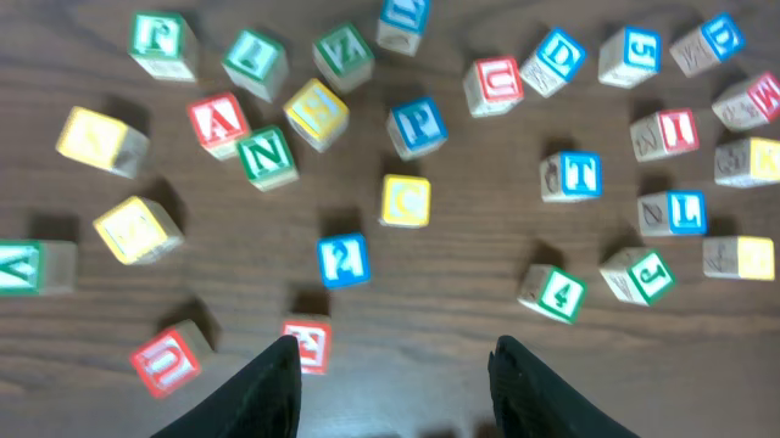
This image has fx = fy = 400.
In the gripper's forward direction, the gap from the tips to the red-lettered cube at pixel column 217, row 119 measures 179 mm.
The horizontal offset in the image from the tool tip to the red-lettered cube at pixel column 217, row 119 is 110 mm left.
The camera is separated from the green-framed cube at pixel column 256, row 65 by 255 mm.
